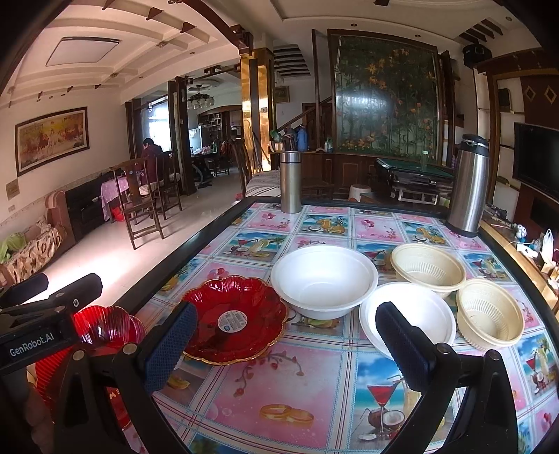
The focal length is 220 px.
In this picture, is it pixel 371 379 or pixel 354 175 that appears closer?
pixel 371 379

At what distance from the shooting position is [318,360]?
0.732 feet

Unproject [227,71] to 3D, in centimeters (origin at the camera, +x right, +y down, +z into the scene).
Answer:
(-102.6, -303.1, 285.9)

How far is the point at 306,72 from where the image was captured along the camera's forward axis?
4.337 meters

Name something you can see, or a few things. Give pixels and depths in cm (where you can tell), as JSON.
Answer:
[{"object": "tall steel thermos", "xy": [468, 184]}, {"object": "large white bowl", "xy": [325, 279], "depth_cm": 34.6}, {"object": "steel flask", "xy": [290, 182], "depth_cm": 61.2}, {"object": "smaller white bowl", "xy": [426, 311], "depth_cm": 23.7}]

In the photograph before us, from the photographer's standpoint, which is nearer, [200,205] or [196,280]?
[196,280]

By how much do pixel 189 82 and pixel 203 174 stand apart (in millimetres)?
2208

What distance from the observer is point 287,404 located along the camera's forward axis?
0.173 m

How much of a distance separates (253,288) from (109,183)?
147.23 inches

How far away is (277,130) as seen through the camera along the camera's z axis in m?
3.165

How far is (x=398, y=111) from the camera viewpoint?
256.8 centimetres

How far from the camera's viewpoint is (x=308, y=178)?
8.775ft

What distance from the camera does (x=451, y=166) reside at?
102.67 inches

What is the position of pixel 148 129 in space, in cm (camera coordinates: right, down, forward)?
(-320.0, -259.5, 377.2)

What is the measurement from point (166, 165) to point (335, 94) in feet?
9.055

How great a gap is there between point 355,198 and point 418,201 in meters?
0.761

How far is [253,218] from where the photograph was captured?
24.22 inches

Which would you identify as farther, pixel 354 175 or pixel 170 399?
pixel 354 175
